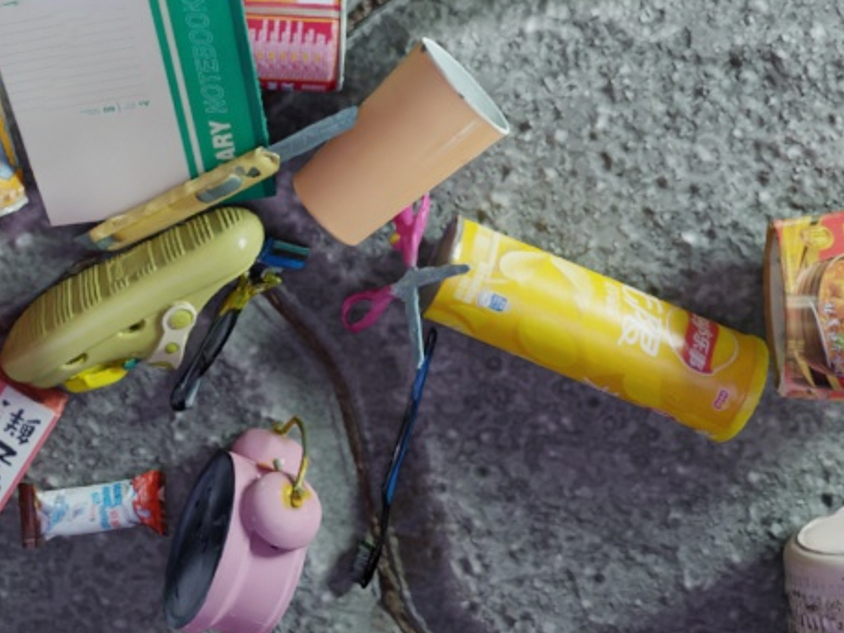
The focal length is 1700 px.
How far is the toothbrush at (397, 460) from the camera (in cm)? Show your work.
Edges: (438, 332), (361, 588)
Actual span parallel to the image plane ~ 17.8 cm
Span in the image = sqrt((438 - 361)**2 + (588 - 332)**2) = 267 px
Distance from the camera = focal length * actual span / span in the image = 1700 * 17.8 / 267 = 113.3 cm
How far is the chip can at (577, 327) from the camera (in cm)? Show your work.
Edges: (438, 256), (765, 389)
Actual span parallel to the image plane ~ 22.3 cm
Span in the image = sqrt((765 - 438)**2 + (389 - 256)**2) = 353 px
Distance from the camera = focal length * actual span / span in the image = 1700 * 22.3 / 353 = 107.4 cm
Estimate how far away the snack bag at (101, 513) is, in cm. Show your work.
Edges: (20, 516), (163, 501)
Actual span parallel to the image plane ~ 9.7 cm
Span in the image = sqrt((163 - 20)**2 + (516 - 501)**2) = 144 px
Distance from the camera = focal length * actual span / span in the image = 1700 * 9.7 / 144 = 114.5 cm
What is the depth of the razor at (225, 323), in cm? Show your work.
Edges: (305, 244), (171, 409)
Actual span parallel to the image plane ~ 13.9 cm
Span in the image = sqrt((305 - 171)**2 + (409 - 244)**2) = 213 px
Distance from the camera = focal length * actual span / span in the image = 1700 * 13.9 / 213 = 110.9 cm
